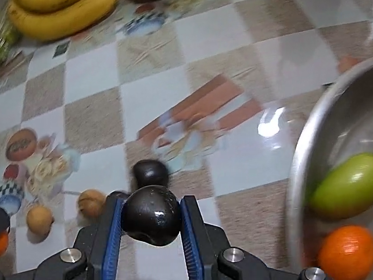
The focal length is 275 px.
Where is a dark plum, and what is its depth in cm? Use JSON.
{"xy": [151, 216], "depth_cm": 10.9}
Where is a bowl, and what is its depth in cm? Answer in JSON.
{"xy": [319, 120], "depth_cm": 15.1}
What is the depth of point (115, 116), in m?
0.252
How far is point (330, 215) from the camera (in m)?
0.138
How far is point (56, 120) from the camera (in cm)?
27.8
